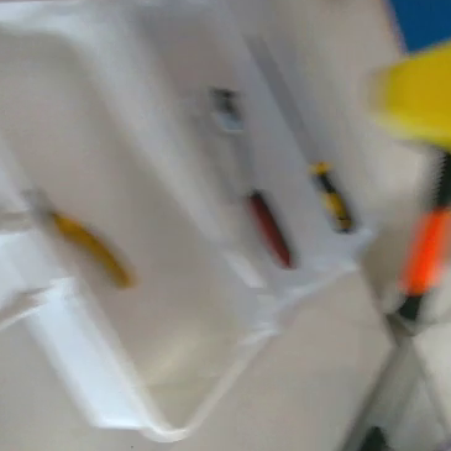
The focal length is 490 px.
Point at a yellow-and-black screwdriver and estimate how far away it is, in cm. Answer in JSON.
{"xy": [334, 200], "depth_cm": 38.1}
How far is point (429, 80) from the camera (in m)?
0.154
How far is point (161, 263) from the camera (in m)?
0.398
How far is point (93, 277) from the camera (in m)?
0.346
